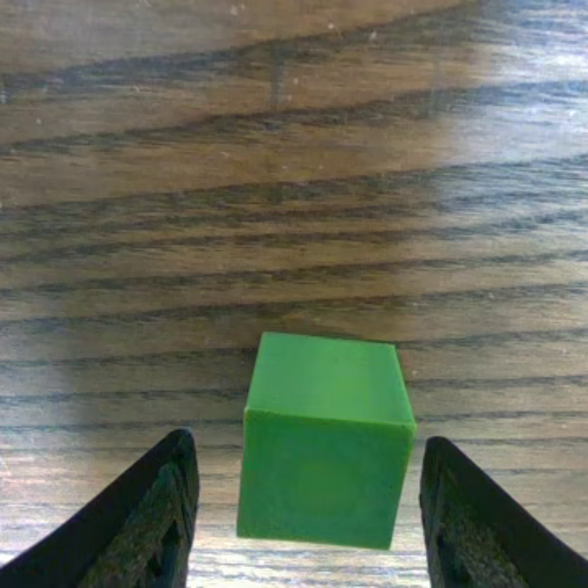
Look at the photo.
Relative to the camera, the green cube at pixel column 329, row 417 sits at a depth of 0.08 m.
